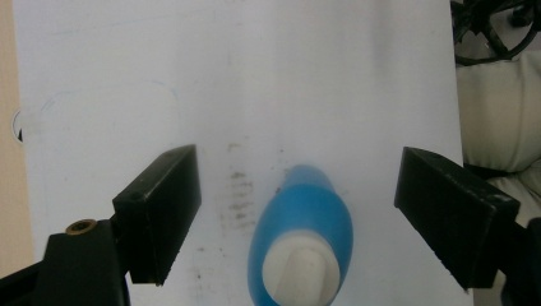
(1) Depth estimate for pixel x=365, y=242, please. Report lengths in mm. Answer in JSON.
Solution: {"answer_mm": 294}
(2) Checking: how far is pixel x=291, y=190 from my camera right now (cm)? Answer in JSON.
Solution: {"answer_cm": 14.8}
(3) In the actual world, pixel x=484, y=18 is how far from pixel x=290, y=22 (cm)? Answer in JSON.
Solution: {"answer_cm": 77.0}
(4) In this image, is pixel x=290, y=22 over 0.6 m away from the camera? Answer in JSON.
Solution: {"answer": false}
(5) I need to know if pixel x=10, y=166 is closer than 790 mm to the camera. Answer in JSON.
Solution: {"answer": true}
